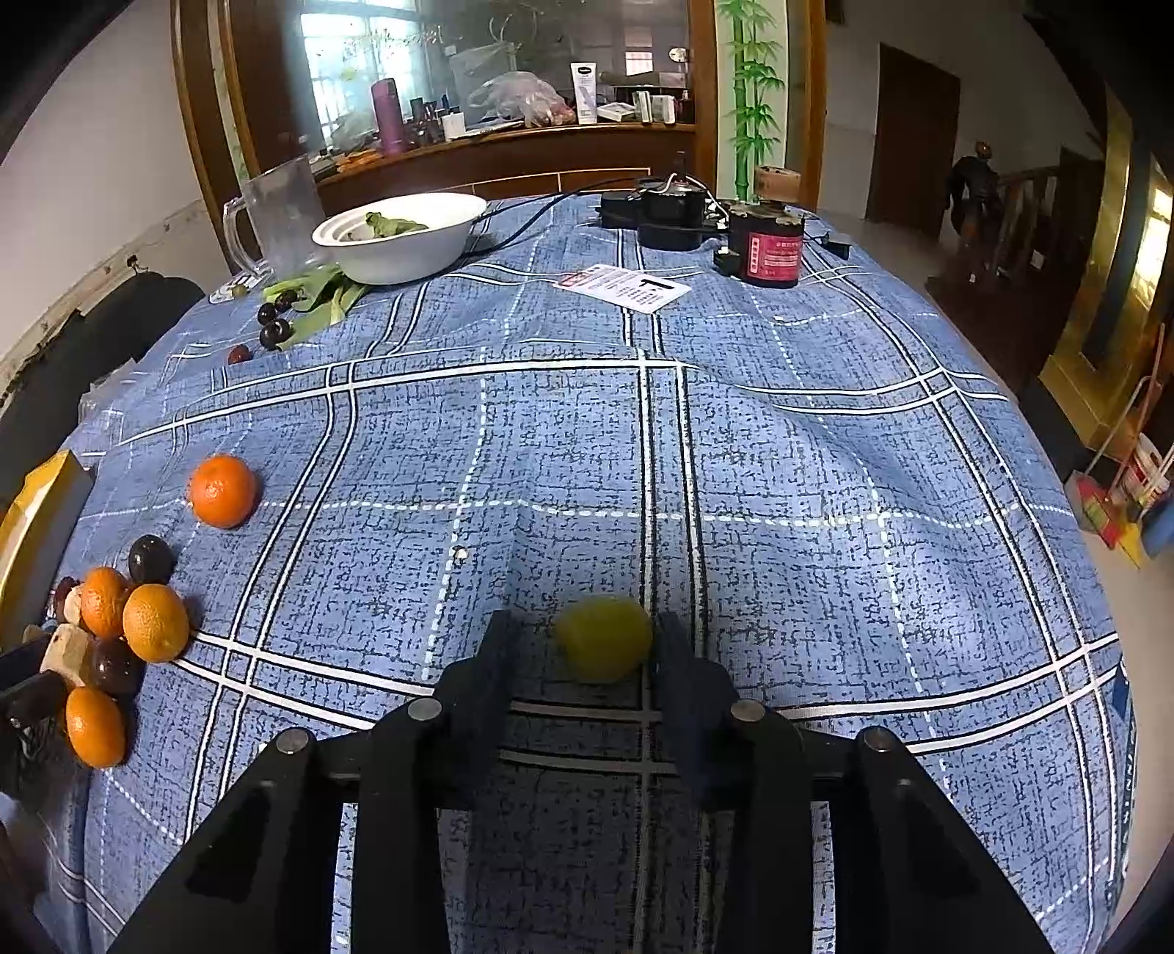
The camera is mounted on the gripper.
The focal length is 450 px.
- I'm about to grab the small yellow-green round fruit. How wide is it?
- 1.0 inches.
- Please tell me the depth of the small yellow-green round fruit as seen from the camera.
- 4.3 inches.
